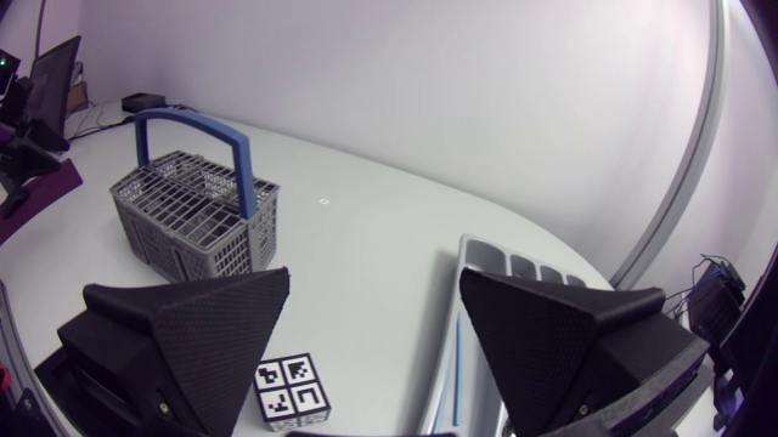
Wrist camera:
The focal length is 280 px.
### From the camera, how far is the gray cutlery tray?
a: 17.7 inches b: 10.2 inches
b: 10.2 inches

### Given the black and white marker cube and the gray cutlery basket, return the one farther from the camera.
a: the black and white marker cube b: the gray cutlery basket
b: the gray cutlery basket

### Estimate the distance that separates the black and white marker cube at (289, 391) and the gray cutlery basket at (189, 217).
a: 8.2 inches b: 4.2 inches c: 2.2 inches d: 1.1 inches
a: 8.2 inches

